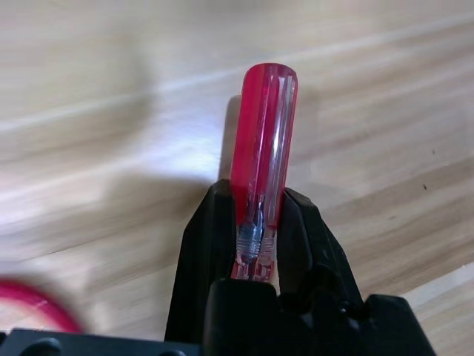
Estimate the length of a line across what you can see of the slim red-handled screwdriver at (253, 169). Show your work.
Real span ≈ 2.2 cm
Edges: (232, 167), (286, 174)
Apparent span = sqrt((286 - 232)^2 + (174 - 167)^2) = 54 px
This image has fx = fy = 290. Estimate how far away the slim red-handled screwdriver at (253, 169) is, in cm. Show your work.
Depth = focal length * real span / apparent span = 290 * 2.2 / 54 = 11.8 cm
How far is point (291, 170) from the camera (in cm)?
14.8
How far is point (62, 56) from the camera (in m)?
0.142
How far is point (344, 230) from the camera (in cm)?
14.8
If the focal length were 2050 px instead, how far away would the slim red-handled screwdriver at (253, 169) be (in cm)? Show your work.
Depth = focal length * real span / apparent span = 2050 * 2.2 / 54 = 83.5 cm
